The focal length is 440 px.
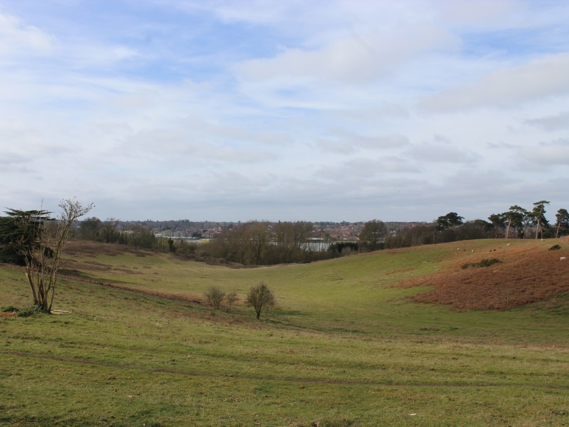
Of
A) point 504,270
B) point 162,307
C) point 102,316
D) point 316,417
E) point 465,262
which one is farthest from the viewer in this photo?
point 465,262

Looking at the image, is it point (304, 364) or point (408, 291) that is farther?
point (408, 291)

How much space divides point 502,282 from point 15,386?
52.0 meters

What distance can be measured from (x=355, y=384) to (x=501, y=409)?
3.96 m

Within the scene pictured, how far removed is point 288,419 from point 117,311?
20343 mm

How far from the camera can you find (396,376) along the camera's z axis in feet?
47.8

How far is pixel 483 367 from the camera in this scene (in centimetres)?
1657

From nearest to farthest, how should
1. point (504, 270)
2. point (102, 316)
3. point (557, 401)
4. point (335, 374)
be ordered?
point (557, 401)
point (335, 374)
point (102, 316)
point (504, 270)

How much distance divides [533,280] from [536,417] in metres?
44.4

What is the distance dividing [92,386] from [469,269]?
59170mm

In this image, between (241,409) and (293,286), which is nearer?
(241,409)

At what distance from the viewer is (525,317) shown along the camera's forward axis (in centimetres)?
4005

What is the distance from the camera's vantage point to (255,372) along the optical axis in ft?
46.2

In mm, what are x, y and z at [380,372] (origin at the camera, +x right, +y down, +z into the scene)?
(3213, 5366, 14980)

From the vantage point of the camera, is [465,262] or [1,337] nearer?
[1,337]

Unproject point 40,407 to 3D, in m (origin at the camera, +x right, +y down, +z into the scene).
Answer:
(-5.26, 4.19, 9.47)

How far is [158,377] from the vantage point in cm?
1262

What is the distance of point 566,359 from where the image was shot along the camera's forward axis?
62.2 ft

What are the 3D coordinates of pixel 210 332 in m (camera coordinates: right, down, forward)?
(-3.63, 5.82, 21.53)

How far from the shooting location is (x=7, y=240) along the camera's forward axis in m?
50.5

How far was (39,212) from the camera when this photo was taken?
52856 millimetres

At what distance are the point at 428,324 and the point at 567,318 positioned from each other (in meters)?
11.7

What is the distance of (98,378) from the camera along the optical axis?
39.4ft
